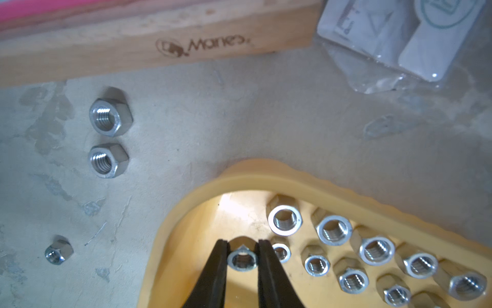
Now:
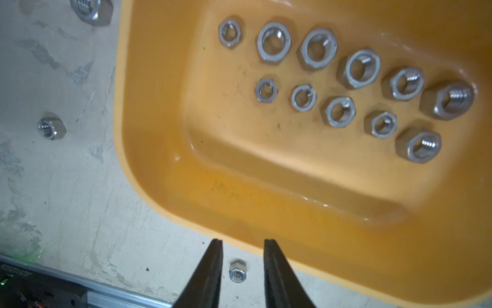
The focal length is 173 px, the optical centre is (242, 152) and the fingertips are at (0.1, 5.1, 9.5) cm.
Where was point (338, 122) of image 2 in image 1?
[352, 290]
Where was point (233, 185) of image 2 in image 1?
out of view
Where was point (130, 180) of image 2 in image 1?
out of view
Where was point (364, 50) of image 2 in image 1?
[378, 241]
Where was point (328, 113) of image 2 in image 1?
[342, 281]
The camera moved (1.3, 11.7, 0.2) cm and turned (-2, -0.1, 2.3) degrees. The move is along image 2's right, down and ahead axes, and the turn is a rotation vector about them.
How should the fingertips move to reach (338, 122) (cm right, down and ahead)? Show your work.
In image 1: (352, 290)
Lens distortion: small
Without the rotation = (352, 290) rotated by (2, 0.1, -2.3) degrees = (355, 276)
Disparity in y = 276 - 122 = 154 px
Pixels from centre = 276 - 152 = 124 px
Depth = (focal length × move down - pixels from centre × move ahead) / disparity = (173 × 11.7 - 124 × 0.2) / 154 = (2024.1 - 24.8) / 154 = 1999.3 / 154 = 13.0 cm
Right of the camera ≈ 7.2 cm
Down from the camera ≈ -2.1 cm
Offset = (right, down, depth) - fingertips = (7.2, -2.1, 13.0) - (0.1, 5.1, 9.5) = (7.1, -7.2, 3.5) cm
Between the fingers? no
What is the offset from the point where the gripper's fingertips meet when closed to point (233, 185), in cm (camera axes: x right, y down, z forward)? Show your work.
In image 1: out of view, so can't triangulate
Depth by eye ≈ 15.5 cm
Right of the camera ≈ -0.8 cm
Down from the camera ≈ 2.7 cm
Offset = (right, down, depth) - fingertips = (-0.8, 2.7, 15.5) - (0.1, 5.1, 9.5) = (-0.9, -2.4, 6.0) cm
Between the fingers? no
